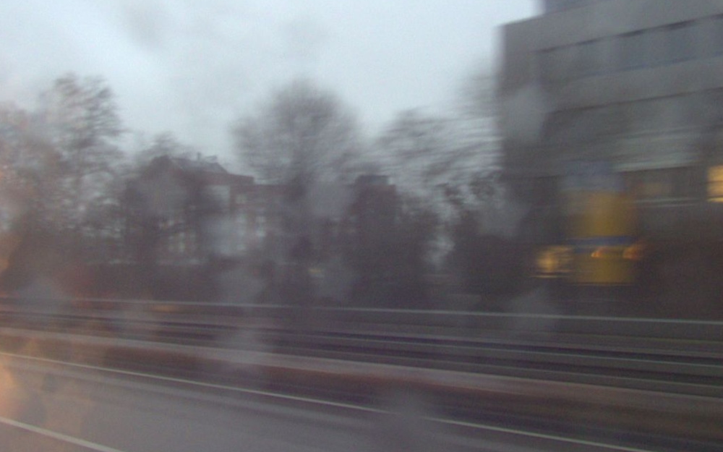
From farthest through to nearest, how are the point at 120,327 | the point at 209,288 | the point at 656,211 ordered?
the point at 209,288 > the point at 656,211 > the point at 120,327

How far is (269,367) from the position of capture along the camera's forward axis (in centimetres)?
1283

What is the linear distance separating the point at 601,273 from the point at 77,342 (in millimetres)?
16408

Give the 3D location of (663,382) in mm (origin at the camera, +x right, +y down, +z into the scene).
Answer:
(3092, 1584, 7762)

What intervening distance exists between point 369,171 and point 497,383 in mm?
24878

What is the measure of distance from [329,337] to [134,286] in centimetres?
3377

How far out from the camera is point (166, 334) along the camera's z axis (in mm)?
12763

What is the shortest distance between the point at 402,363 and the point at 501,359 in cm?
146

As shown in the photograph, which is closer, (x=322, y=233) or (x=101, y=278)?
(x=322, y=233)

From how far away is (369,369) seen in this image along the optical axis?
1053cm

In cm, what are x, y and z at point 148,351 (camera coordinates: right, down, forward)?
(-443, 255, 1455)

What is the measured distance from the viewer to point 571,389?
9319 mm

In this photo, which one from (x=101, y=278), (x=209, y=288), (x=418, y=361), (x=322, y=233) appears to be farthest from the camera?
(x=101, y=278)

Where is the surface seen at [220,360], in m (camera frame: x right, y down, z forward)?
(-2.77, 2.57, 13.86)

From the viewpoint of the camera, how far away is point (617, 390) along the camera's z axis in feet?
27.2

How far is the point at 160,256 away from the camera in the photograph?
40527 millimetres

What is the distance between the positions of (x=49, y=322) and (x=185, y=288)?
2518 cm

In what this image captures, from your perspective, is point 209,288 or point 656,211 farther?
point 209,288

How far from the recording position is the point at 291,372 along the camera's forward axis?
12.2 m

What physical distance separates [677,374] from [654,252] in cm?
2287

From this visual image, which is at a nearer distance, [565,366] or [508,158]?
[565,366]

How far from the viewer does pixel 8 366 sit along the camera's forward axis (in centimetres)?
1239

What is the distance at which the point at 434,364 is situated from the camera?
9.34 meters
